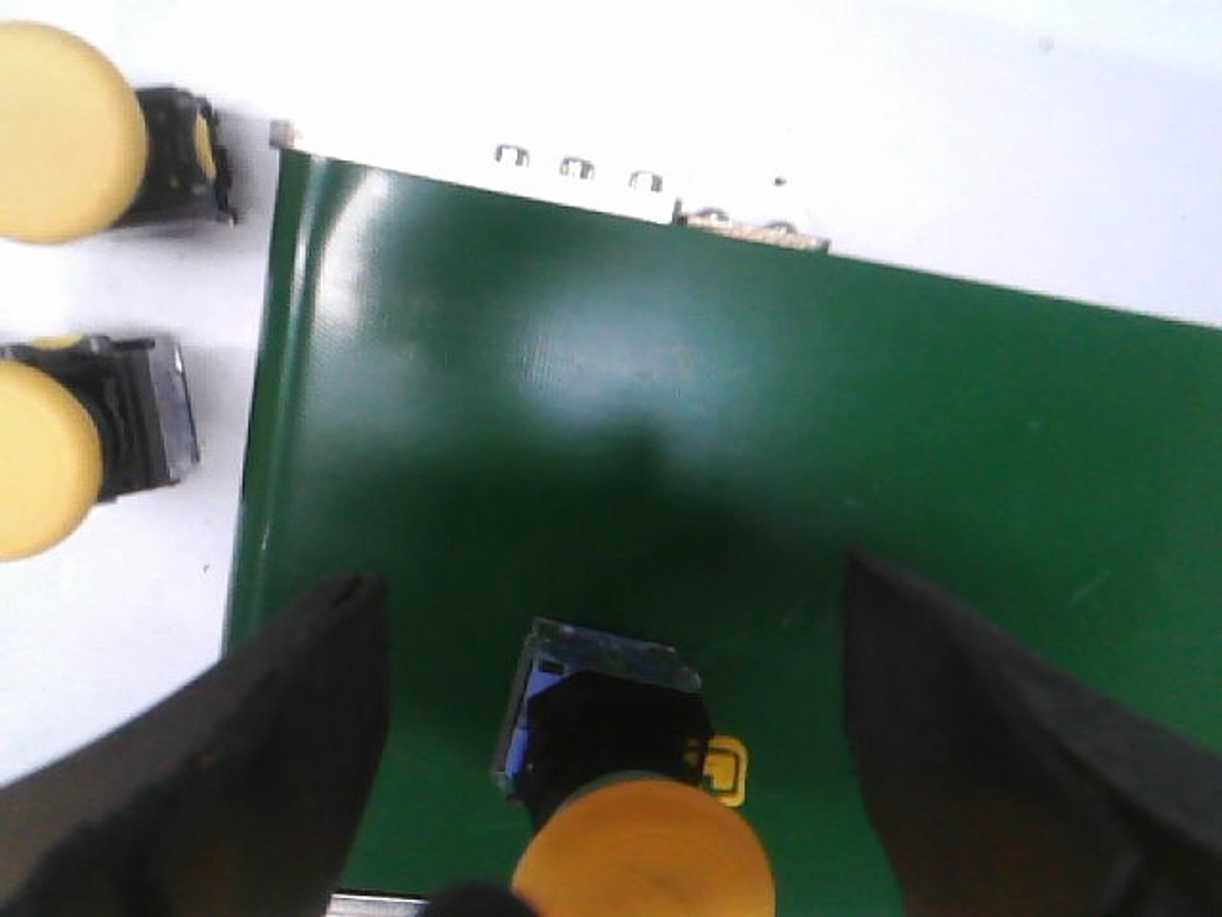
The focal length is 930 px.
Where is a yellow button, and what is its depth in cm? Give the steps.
Pixel: (48, 434)
Endpoints: (51, 379), (51, 545)
Size in the image = 545 - 379 = 166 px
Physical size ≈ 3.2 cm
Distance = focal length · physical size / size in the image = 930 · 3.2 / 166 = 17.9 cm
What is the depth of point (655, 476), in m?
0.200
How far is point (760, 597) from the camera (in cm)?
20.7
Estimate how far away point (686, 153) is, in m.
0.255
